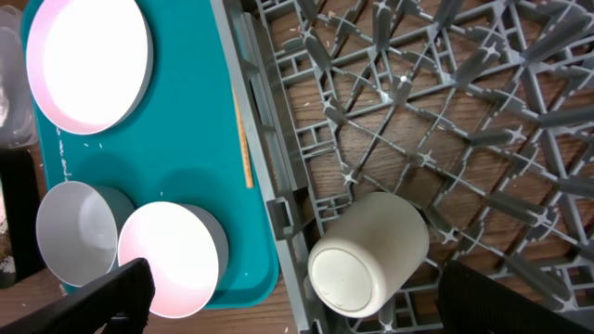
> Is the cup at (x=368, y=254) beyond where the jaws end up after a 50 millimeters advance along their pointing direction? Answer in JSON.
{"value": true}
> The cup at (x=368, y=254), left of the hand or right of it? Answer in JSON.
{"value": "right"}
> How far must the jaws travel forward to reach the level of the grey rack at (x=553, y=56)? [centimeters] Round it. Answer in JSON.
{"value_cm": 18}
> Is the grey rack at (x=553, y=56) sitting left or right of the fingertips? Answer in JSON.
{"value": "right"}
